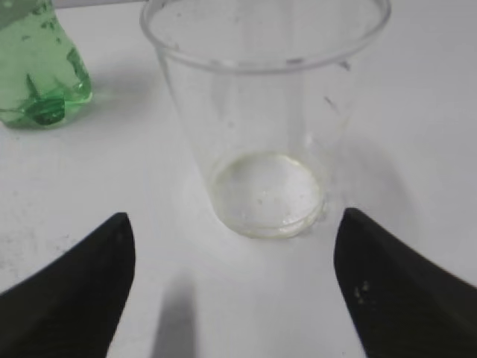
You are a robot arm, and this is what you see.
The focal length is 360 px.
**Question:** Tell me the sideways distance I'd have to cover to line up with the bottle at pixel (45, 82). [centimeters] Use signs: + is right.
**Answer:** -10.3

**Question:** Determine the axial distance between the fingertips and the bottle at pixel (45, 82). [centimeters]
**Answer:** 10.7

